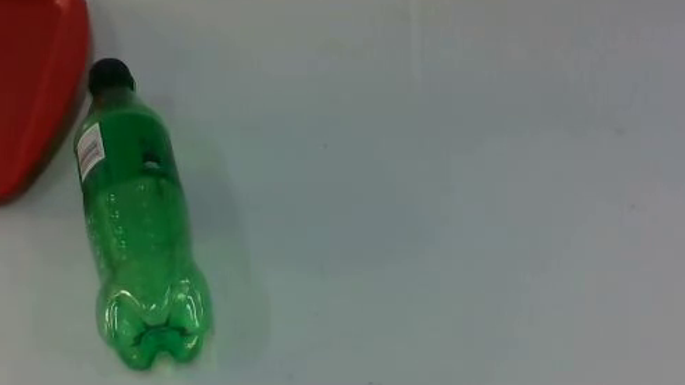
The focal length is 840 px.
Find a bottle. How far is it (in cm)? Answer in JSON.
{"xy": [153, 305], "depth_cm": 44.7}
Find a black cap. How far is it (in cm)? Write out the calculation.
Location: (110, 72)
Edges: (89, 78), (129, 72)
Size in the image = √((129 − 89)² + (78 − 72)²) = 40 px
Real size ≈ 2.7 cm
Distance = focal length × real size ÷ size in the image = 840 × 2.7 ÷ 40 = 56.7 cm
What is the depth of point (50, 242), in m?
0.54
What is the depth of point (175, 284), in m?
0.46
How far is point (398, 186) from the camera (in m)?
0.57
